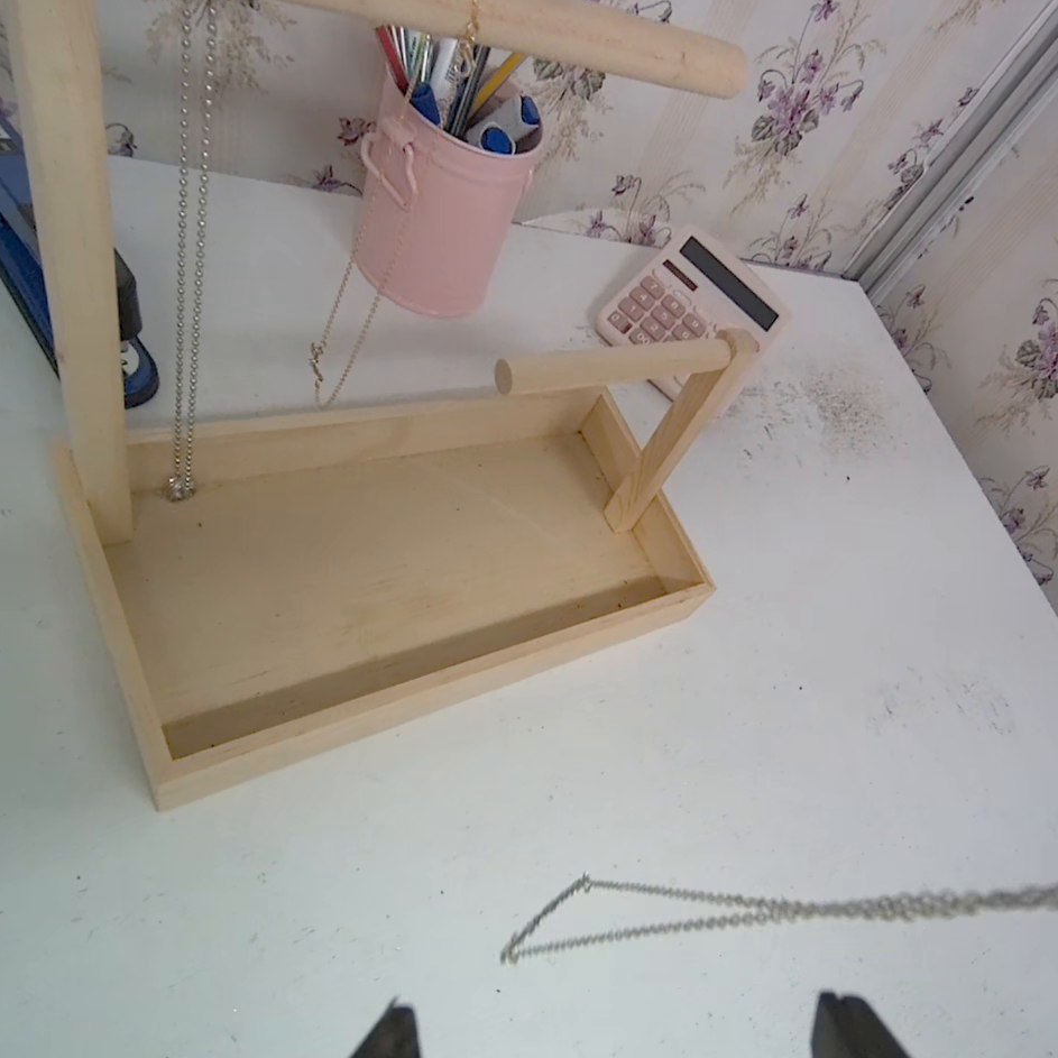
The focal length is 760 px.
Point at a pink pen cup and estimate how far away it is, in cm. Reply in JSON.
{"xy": [439, 194], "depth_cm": 43.5}
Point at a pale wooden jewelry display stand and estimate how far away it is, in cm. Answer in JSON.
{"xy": [394, 559], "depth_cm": 40.6}
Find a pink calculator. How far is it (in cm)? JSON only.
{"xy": [693, 293], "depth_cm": 62.2}
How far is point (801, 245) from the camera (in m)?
0.801
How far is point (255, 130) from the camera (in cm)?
48.4
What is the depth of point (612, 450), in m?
0.497
